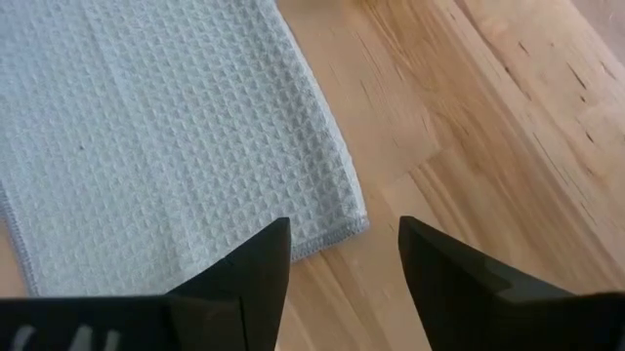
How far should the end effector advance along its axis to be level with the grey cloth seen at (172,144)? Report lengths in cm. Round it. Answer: approximately 8 centimeters
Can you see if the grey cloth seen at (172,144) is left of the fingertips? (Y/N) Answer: Y
